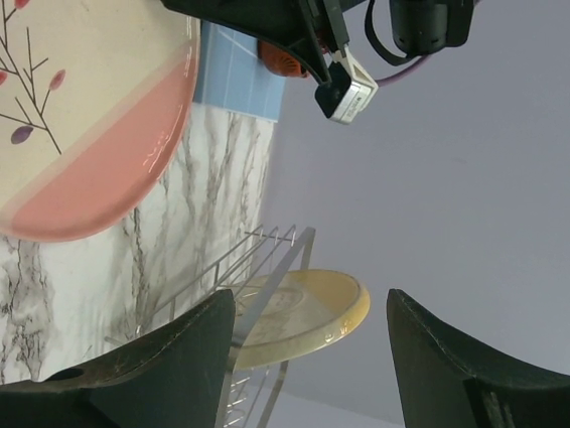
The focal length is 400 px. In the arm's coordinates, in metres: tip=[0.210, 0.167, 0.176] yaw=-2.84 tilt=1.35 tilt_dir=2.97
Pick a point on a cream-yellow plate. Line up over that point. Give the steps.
Cream-yellow plate: pixel (316, 306)
Going straight down, the gripper lands: left of the picture
Offset right in the picture ~ 0.015 m
Offset up in the picture ~ -0.245 m
Picture right, in the arm's axes = (cos(yaw), sin(yaw)) = (cos(-2.84), sin(-2.84)) = (-0.955, -0.297)
Picture up, in the arm's axes = (-sin(yaw), cos(yaw)) = (0.297, -0.955)
Move = offset right * picture right + offset up * picture up = 0.015 * (-0.955, -0.297) + (-0.245) * (0.297, -0.955) = (-0.087, 0.230) m
Goal = tip + move = (0.210, 0.167) + (-0.087, 0.230) = (0.123, 0.397) m
Length of the move = sqrt((-0.087)**2 + 0.230**2) = 0.246 m
Lined up already (within 0.02 m)? 0.246 >= 0.02, so no
